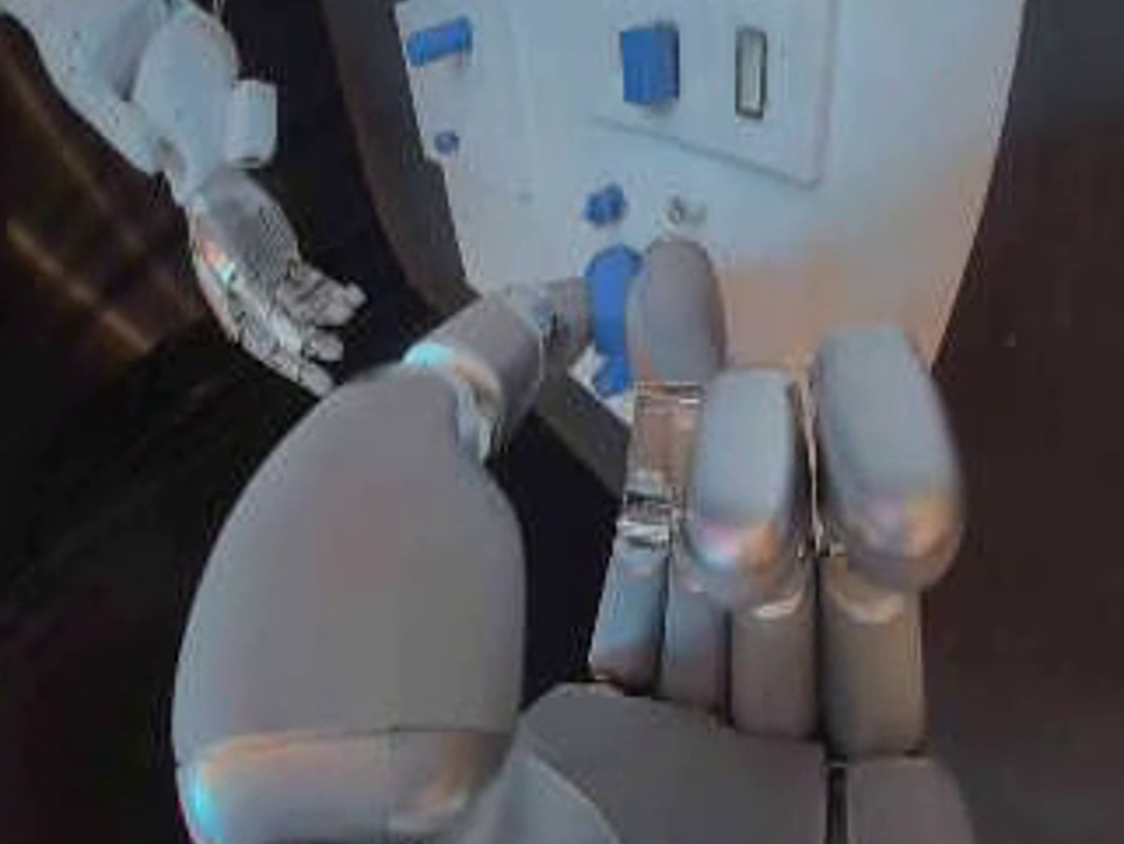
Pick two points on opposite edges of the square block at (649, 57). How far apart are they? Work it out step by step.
True size ≈ 2.4 cm
Endpoints: (649, 26), (649, 106)
Size in the image = 106 - 26 = 80 px
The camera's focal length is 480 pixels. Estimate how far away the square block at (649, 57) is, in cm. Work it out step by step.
Distance from the camera = focal length * true size / size in the image = 480 * 2.4 / 80 = 14.4 cm
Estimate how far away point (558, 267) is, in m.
0.299
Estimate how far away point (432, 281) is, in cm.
52.8
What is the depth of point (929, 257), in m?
0.122
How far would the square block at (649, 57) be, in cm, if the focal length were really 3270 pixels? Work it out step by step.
Distance from the camera = focal length * true size / size in the image = 3270 * 2.4 / 80 = 98.1 cm
